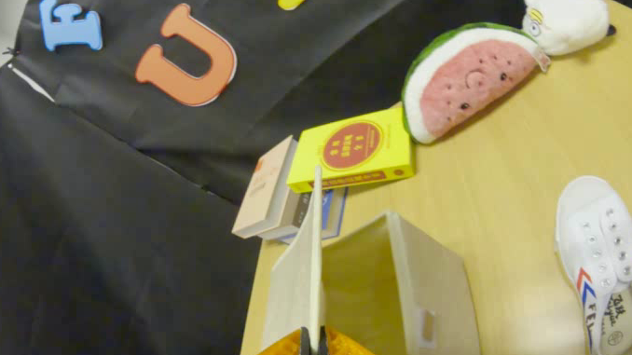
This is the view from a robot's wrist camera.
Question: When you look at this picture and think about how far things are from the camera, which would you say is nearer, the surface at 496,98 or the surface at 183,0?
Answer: the surface at 496,98

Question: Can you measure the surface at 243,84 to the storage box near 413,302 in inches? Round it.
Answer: about 32 inches

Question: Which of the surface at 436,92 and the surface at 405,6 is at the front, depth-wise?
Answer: the surface at 436,92

